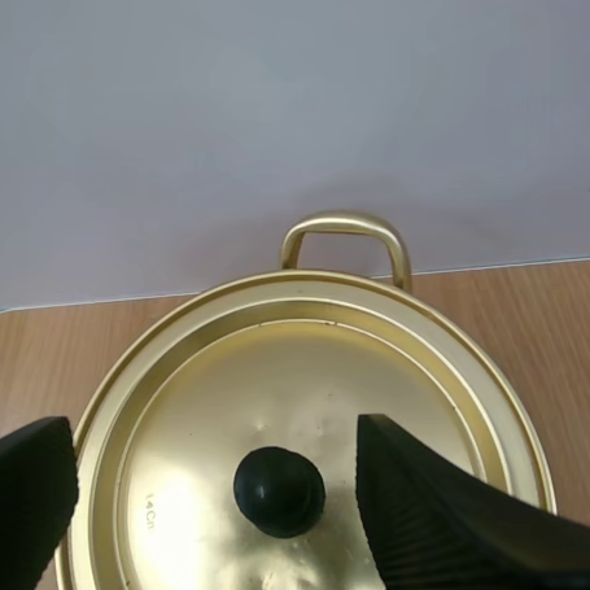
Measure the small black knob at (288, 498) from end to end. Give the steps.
Real size ≈ 3.0 cm
Edge pixels: (246, 456), (313, 524)
Size in pixels = √((313 - 246)² + (524 - 456)²) = 95 px
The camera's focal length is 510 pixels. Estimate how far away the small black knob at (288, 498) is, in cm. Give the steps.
Distance = focal length · real size / size in pixels = 510 · 3.0 / 95 = 16.1 cm
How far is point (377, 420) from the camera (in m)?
0.103
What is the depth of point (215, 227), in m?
0.244
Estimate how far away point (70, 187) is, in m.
0.216
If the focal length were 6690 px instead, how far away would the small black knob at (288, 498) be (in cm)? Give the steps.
Distance = focal length · real size / size in pixels = 6690 · 3.0 / 95 = 211.3 cm
